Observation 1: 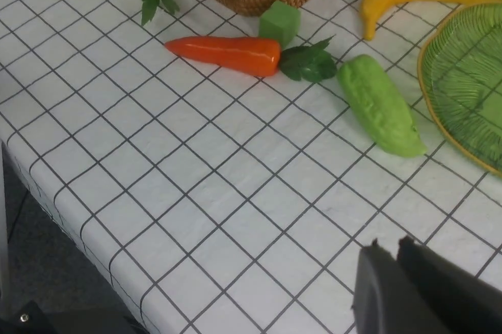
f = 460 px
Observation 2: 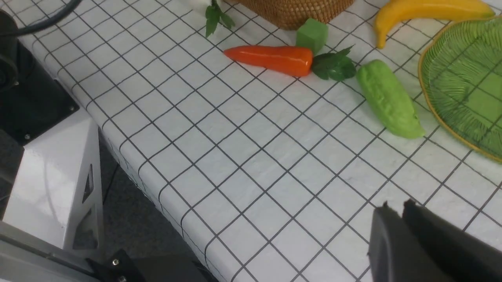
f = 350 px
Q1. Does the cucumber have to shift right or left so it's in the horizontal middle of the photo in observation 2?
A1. Left

